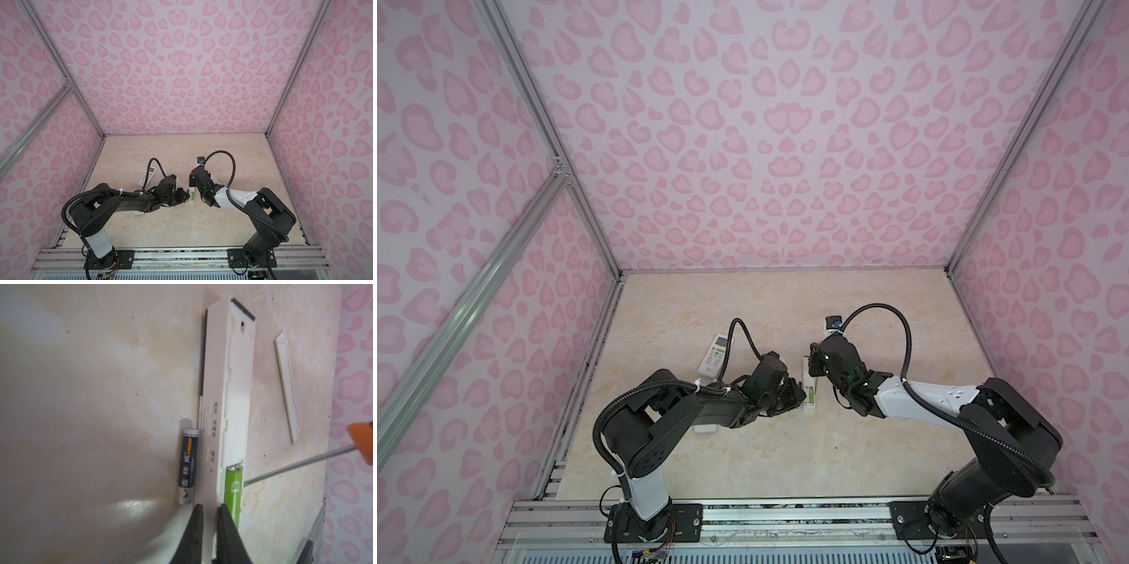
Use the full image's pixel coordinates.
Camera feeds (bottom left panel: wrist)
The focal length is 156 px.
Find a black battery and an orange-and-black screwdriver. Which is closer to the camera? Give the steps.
Black battery: pixel (187, 468), depth ≈ 9.6 cm
Orange-and-black screwdriver: pixel (367, 444), depth ≈ 6.8 cm
Depths: 6.8 < 9.6
Answer: orange-and-black screwdriver
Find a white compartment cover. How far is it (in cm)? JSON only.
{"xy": [287, 385], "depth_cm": 20.7}
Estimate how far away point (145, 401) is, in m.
0.08
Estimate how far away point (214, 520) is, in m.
0.09
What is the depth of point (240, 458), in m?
0.10
